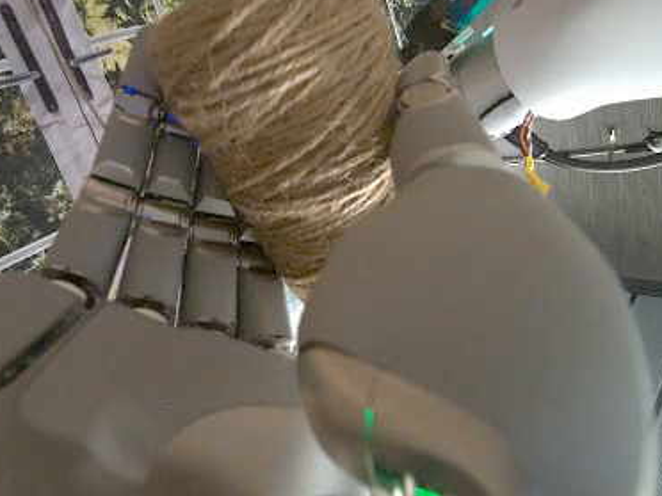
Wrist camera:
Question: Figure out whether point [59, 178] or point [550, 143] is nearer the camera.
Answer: Point [59, 178] sits closer.

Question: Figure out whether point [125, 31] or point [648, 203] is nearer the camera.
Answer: Point [125, 31] sits closer.

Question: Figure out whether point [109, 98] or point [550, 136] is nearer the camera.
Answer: Point [109, 98] sits closer.

